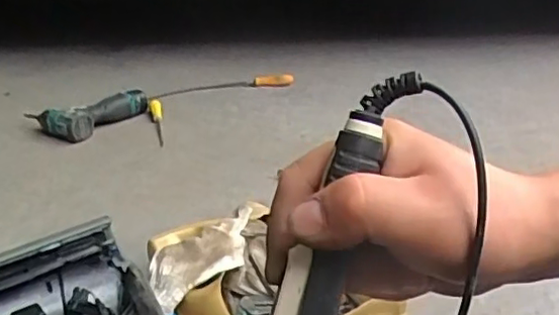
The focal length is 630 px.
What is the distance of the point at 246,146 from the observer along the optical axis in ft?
3.95

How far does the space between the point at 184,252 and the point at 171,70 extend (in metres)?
1.04

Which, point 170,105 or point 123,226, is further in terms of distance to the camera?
point 170,105

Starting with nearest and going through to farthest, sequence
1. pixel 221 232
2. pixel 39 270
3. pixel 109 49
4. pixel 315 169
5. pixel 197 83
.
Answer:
pixel 315 169 < pixel 39 270 < pixel 221 232 < pixel 197 83 < pixel 109 49

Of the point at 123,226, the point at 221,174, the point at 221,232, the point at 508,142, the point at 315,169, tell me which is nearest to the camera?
the point at 315,169

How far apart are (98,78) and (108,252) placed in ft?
3.94

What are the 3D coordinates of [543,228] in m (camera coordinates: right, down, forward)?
(0.104, 0.028, 0.247)

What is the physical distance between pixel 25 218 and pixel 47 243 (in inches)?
22.84

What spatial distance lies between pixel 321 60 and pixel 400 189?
1471 mm

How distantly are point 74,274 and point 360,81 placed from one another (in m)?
1.13

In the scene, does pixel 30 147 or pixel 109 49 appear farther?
pixel 109 49

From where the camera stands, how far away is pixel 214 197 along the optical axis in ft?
3.38

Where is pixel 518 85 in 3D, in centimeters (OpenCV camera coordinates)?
(57.3, -17.3, 150.7)

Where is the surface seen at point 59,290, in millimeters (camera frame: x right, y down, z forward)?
(-171, 103, 488)

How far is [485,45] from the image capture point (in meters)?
1.78

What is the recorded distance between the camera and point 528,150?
1245 mm

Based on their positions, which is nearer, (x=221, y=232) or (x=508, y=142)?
(x=221, y=232)

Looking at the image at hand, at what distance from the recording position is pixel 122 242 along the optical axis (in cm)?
93.6

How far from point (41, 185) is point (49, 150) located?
0.452ft

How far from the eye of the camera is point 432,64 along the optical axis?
172.0 cm

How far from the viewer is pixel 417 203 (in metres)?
0.23

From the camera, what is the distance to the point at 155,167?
1139mm

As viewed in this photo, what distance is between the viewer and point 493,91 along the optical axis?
1484mm
